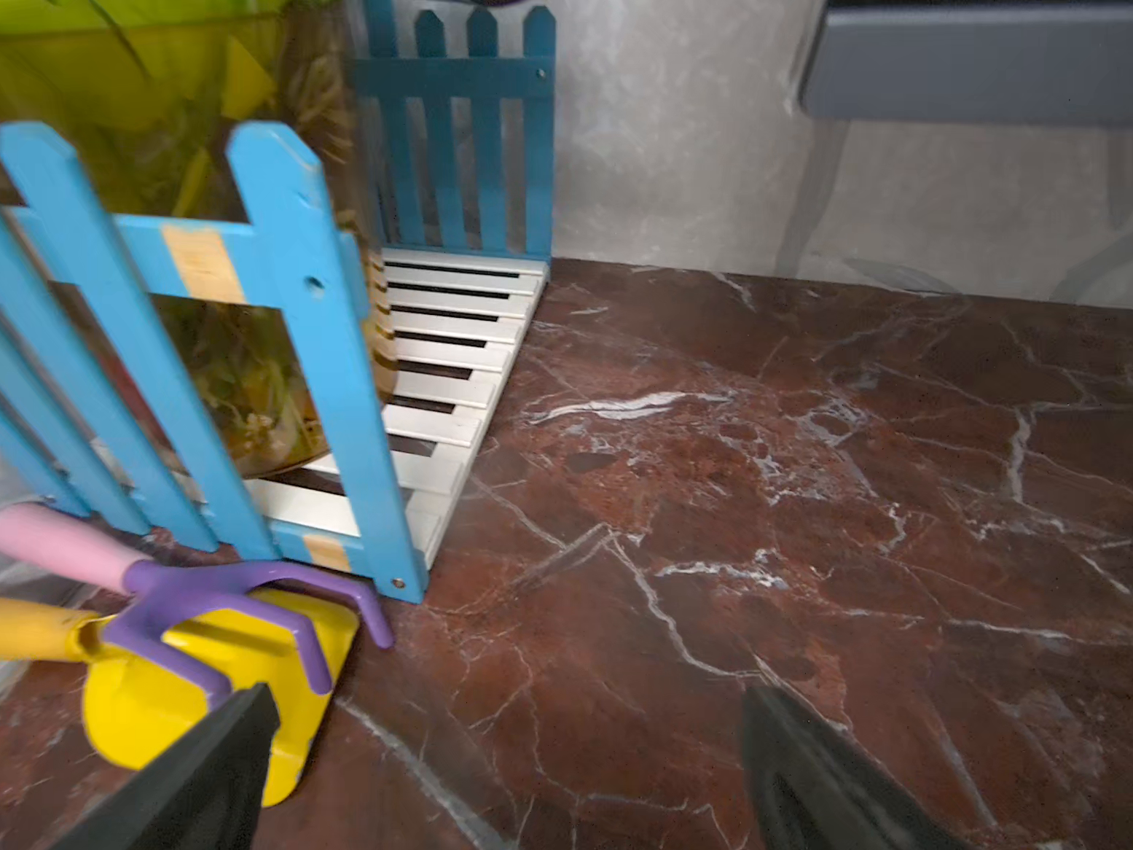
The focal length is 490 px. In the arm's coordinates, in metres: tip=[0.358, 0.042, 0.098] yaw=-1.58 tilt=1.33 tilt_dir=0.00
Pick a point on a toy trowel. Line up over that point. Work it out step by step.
Toy trowel: at (132, 705)
Spot straight below the gripper: (516, 839)
Error right in the image ≈ -0.129 m
Error up in the image ≈ 0.031 m
Image right, in the arm's axes = (cos(yaw), sin(yaw)) = (cos(-1.58), sin(-1.58)) = (-0.009, -1.000)
Image up, in the arm's axes = (-sin(yaw), cos(yaw)) = (1.000, -0.009)
Move = error right × image right + error up × image up = -0.129 × (-0.009, -1.000) + 0.031 × (1.000, -0.009) = (0.032, 0.129) m
Target = tip + move = (0.358, 0.042) + (0.032, 0.129) = (0.390, 0.171) m
Distance to move = √(0.032² + 0.129²) = 0.133 m
Lined up already (within 0.02 m)? 0.133 ≥ 0.02, so no
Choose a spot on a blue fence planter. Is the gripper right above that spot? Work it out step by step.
Blue fence planter: at (310, 318)
Spot straight below the gripper: (516, 839)
Error right in the image ≈ -0.051 m
Error up in the image ≈ 0.080 m
Image right, in the arm's axes = (cos(yaw), sin(yaw)) = (cos(-1.58), sin(-1.58)) = (-0.009, -1.000)
Image up, in the arm's axes = (-sin(yaw), cos(yaw)) = (1.000, -0.009)
Move = error right × image right + error up × image up = -0.051 × (-0.009, -1.000) + 0.080 × (1.000, -0.009) = (0.080, 0.050) m
Target = tip + move = (0.358, 0.042) + (0.080, 0.050) = (0.438, 0.092) m
Distance to move = √(0.080² + 0.050²) = 0.094 m
Lined up (within 0.02 m)? 0.094 ≥ 0.02, so no
